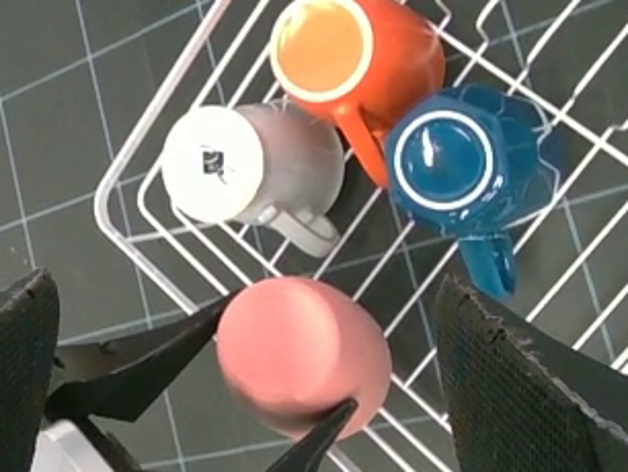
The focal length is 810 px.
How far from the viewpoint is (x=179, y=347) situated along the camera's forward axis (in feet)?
1.144

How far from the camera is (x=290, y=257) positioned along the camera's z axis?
22.40 inches

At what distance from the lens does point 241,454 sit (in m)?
0.590

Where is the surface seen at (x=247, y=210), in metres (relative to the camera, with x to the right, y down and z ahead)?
(-0.038, -0.015, 0.451)

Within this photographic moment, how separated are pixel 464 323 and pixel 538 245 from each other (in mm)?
390

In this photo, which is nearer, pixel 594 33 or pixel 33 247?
pixel 594 33

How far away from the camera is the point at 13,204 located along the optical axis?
0.675 meters

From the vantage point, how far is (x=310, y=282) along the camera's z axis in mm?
352

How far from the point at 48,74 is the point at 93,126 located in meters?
0.067

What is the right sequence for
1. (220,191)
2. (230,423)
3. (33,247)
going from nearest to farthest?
1. (220,191)
2. (230,423)
3. (33,247)

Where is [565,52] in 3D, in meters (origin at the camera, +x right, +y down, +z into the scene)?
(0.151, -0.111, 0.489)

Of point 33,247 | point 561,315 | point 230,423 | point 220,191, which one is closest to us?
point 220,191

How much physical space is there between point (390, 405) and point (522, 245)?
137 millimetres

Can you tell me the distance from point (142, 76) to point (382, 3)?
10.21 inches

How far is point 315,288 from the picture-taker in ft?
1.139

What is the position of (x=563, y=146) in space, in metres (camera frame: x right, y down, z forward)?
(0.149, -0.054, 0.492)

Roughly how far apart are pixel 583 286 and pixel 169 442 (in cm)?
32.4

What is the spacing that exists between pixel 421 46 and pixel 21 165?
385 millimetres

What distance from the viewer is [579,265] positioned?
1.608 ft

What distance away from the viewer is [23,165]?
0.670 metres

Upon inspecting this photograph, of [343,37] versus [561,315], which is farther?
[561,315]

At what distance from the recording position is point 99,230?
25.14 inches

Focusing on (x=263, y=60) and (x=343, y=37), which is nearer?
(x=343, y=37)
